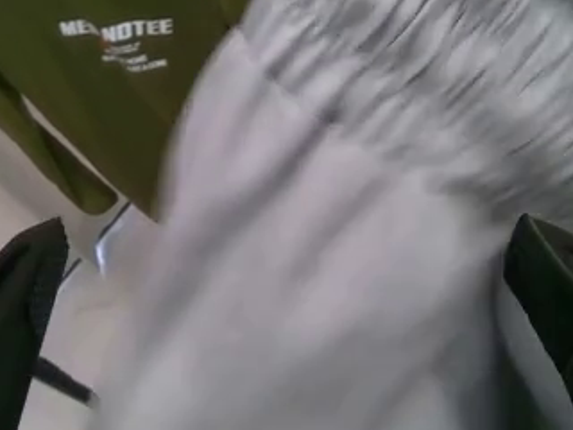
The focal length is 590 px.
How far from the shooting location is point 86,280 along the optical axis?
1.62 m

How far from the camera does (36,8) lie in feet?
2.17

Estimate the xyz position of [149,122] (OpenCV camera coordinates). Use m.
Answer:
(-0.189, -0.126, 0.799)

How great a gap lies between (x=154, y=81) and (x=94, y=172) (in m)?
0.24

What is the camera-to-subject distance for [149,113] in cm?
78.5

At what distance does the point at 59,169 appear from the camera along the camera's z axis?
86.8cm

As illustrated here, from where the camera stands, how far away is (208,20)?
651 millimetres

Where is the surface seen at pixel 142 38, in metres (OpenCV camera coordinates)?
(-0.169, -0.206, 0.685)

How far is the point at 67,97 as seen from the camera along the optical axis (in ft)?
2.50

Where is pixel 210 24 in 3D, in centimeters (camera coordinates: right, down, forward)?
(-8.5, -21.1, 65.5)

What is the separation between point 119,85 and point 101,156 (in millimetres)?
137

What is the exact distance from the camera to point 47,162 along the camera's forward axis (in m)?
0.85

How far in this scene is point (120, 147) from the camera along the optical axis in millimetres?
835

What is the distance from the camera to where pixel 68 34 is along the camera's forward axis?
27.17 inches
